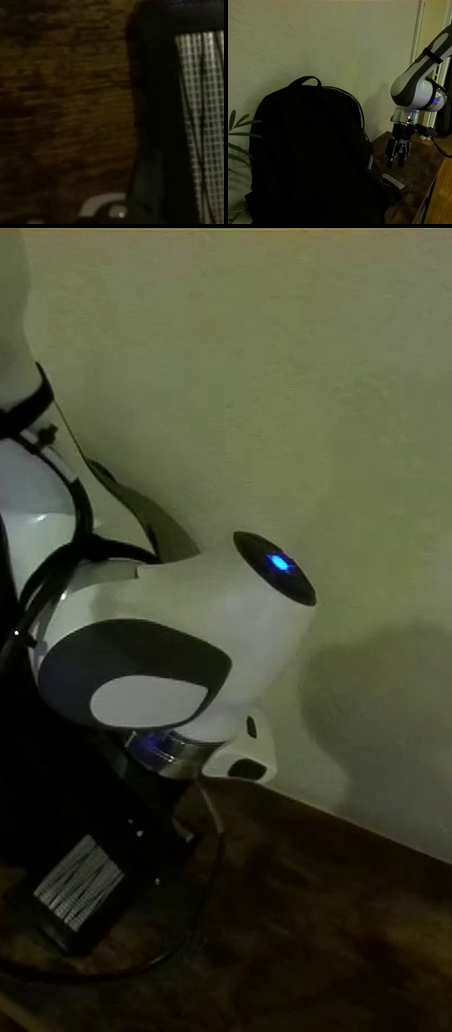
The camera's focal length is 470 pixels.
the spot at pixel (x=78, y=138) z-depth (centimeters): 21.3
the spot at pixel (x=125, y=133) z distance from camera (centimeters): 21.8
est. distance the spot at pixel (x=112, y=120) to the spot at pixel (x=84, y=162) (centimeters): 2.2
